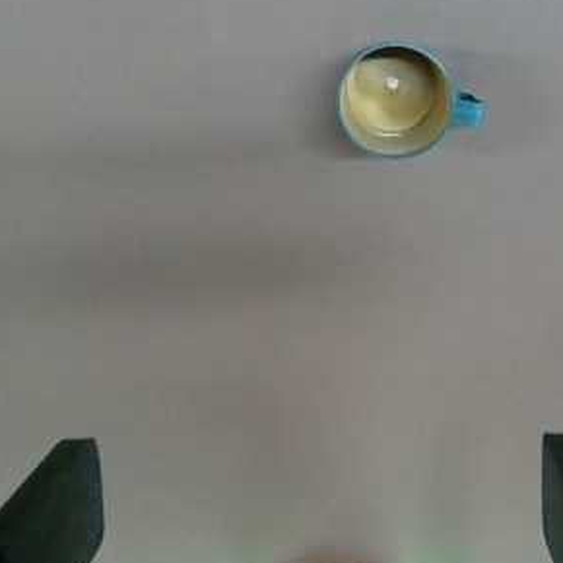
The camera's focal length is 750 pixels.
1. Which side, left or right, should the arm veer to deliberately nudge the cup?
right
2. To hold on to the handle for as long as possible while panning, which way should the camera go, left or right?
right
